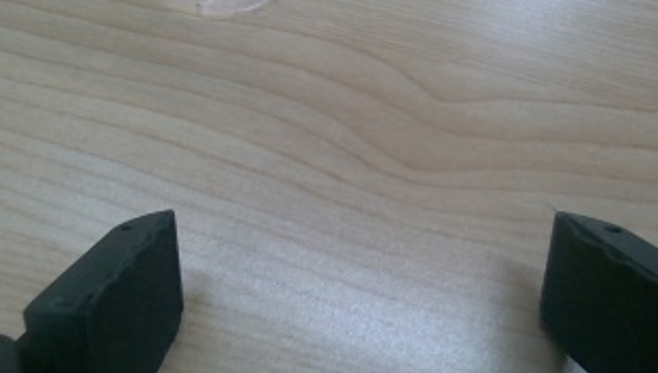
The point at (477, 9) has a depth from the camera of 15.4 cm.
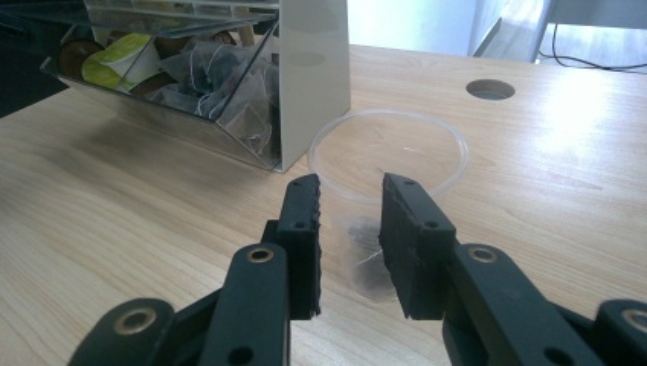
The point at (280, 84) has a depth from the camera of 25.1 cm.
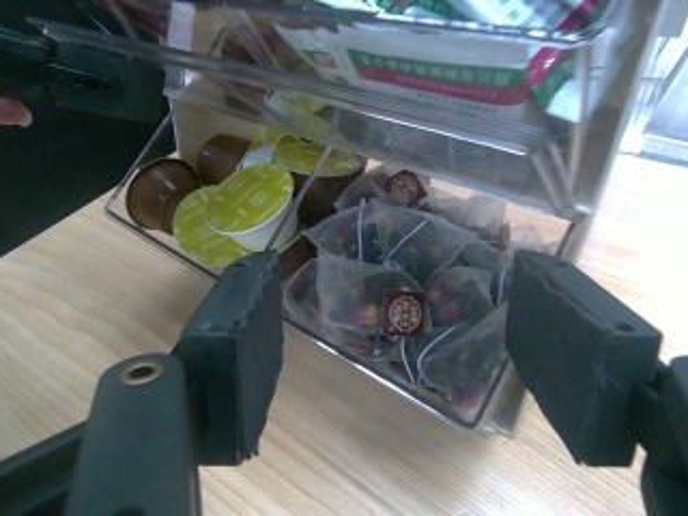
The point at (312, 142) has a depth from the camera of 29.6 cm.
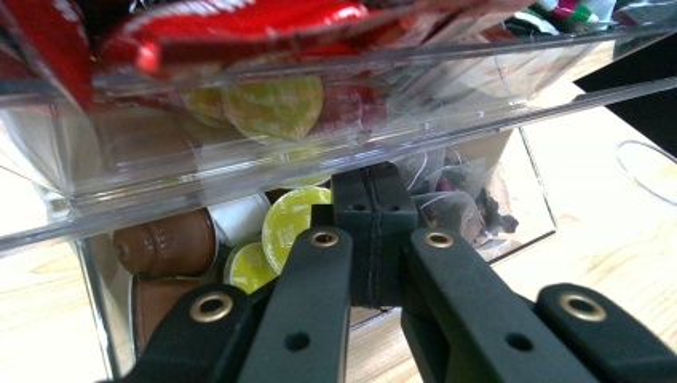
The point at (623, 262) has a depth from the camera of 33.0 cm.
